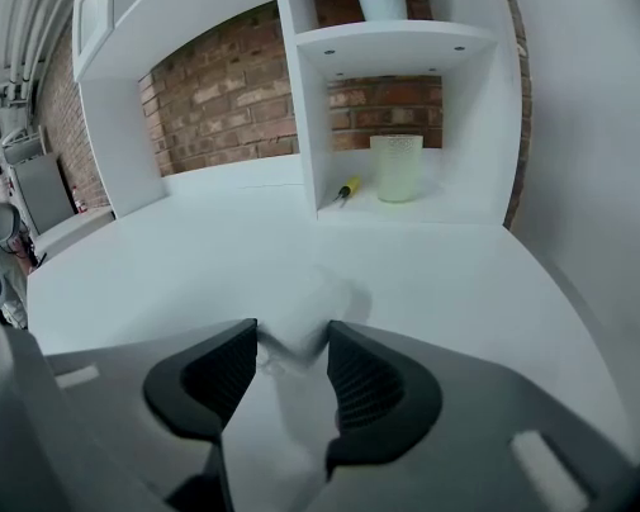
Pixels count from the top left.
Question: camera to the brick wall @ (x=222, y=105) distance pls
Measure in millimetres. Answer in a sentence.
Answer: The brick wall @ (x=222, y=105) appears at a camera distance of 464 mm.

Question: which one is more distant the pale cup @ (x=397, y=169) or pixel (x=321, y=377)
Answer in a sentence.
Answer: Looking at the pale cup @ (x=397, y=169) and pixel (x=321, y=377), the one further back is the pale cup @ (x=397, y=169).

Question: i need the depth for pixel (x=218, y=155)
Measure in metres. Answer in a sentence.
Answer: In camera coordinates, pixel (x=218, y=155) has a depth of 0.573 m.

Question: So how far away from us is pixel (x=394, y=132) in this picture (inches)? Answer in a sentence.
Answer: The z-distance from the camera to pixel (x=394, y=132) is 17.7 in.

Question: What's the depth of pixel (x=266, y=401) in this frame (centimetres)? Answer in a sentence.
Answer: In camera coordinates, pixel (x=266, y=401) has a depth of 10.0 cm.

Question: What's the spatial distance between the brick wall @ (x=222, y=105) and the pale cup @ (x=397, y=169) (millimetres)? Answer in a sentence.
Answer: Measured in 3D, the distance from the brick wall @ (x=222, y=105) to the pale cup @ (x=397, y=169) is 601 mm.

